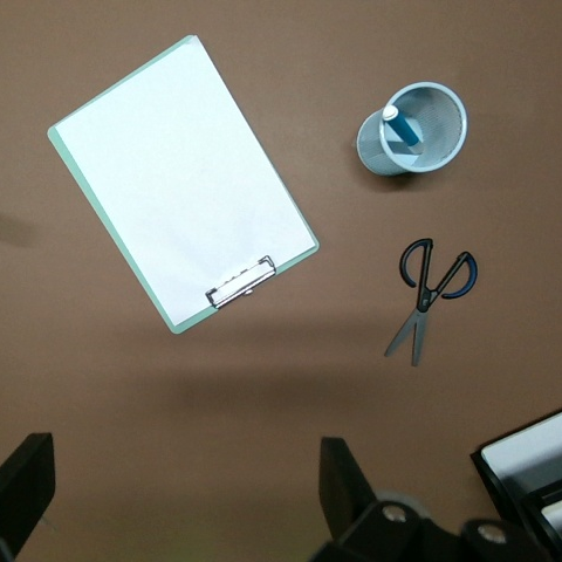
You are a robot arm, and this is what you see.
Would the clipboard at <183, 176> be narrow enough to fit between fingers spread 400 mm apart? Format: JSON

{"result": true}

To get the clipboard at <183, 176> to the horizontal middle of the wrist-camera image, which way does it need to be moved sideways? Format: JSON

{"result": "right"}

